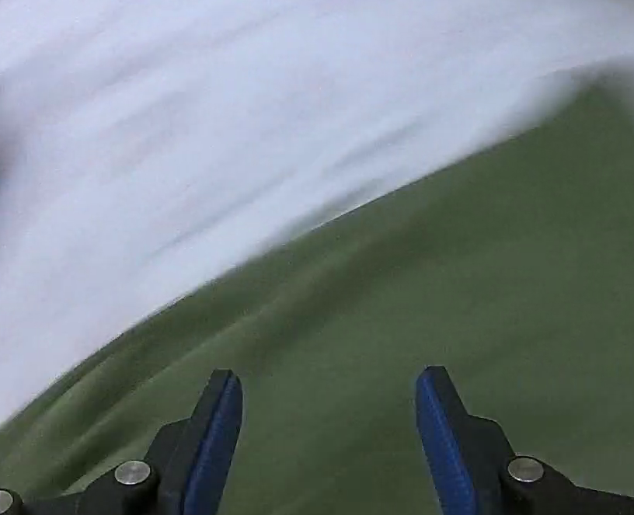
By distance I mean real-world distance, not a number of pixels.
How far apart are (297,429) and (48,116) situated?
37.6cm

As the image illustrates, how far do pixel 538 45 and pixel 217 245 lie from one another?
237mm

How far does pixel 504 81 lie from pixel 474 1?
0.077m

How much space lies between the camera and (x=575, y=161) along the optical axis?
219 millimetres

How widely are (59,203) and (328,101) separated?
232 millimetres

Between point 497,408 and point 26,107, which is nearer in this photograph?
point 497,408

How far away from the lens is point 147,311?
0.936 feet

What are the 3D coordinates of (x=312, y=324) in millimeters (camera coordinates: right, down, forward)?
(-2, 30, 213)

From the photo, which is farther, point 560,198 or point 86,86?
point 86,86

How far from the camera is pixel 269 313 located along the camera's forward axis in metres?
0.236

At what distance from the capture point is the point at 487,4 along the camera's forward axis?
0.919ft

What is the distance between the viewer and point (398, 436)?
0.632ft

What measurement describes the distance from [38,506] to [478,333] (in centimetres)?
17.6

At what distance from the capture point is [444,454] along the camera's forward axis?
8.9 centimetres

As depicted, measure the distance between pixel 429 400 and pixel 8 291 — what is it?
380 mm

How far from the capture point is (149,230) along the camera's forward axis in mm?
305

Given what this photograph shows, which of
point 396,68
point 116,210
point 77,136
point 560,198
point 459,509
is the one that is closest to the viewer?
point 459,509

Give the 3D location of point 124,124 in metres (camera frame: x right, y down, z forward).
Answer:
(-0.153, -0.106, 0.349)

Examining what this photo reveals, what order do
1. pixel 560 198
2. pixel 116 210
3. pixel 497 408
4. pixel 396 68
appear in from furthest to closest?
pixel 116 210 > pixel 396 68 > pixel 560 198 > pixel 497 408

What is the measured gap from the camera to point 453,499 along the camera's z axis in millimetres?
81

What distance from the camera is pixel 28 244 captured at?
353 millimetres

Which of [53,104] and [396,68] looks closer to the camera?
[396,68]

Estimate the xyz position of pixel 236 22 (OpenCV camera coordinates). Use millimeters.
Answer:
(-65, -189, 348)
